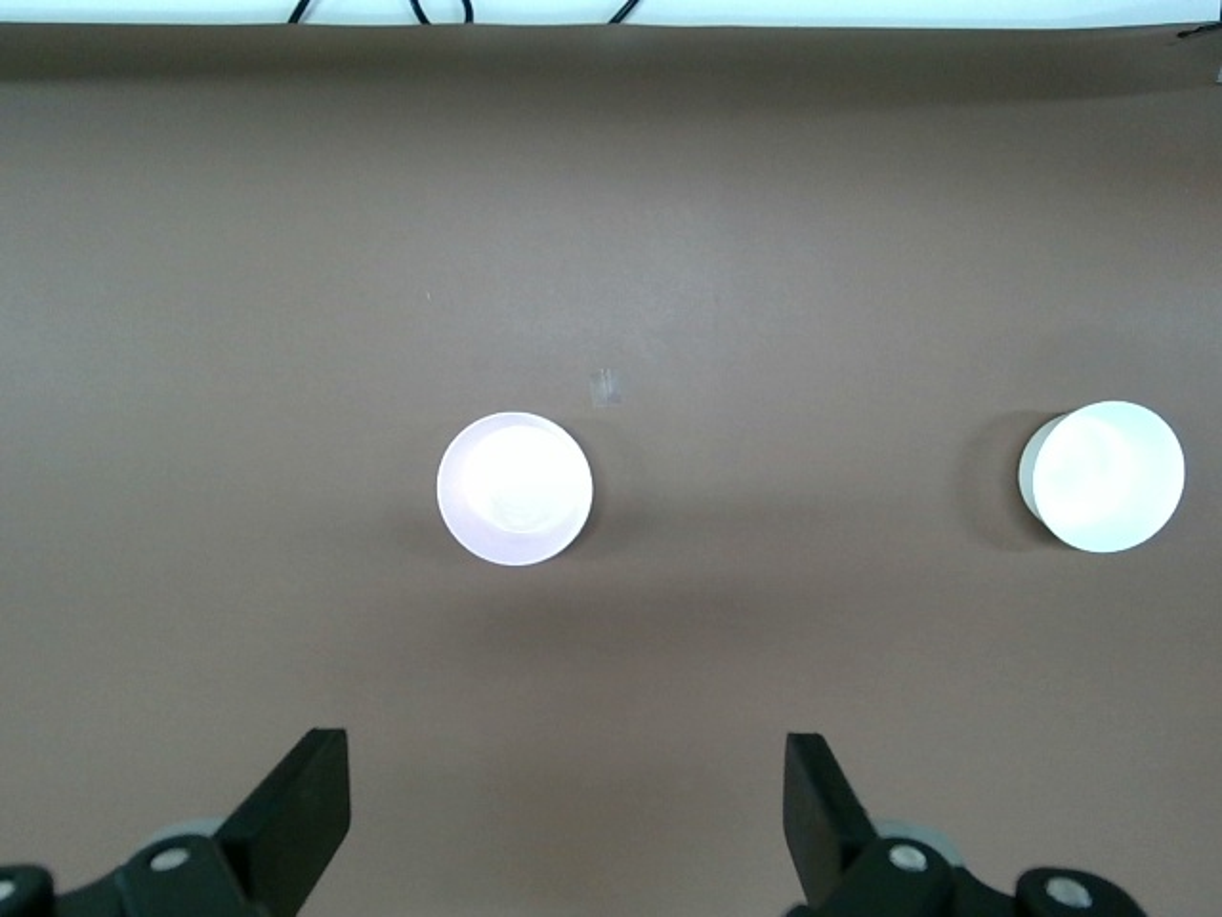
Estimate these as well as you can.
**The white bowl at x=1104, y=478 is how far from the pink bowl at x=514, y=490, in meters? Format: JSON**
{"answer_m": 0.481}

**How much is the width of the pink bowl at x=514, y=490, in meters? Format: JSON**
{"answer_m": 0.124}

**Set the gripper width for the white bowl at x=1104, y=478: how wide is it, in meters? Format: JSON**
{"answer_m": 0.121}

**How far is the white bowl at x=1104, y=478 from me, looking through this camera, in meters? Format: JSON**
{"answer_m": 0.598}

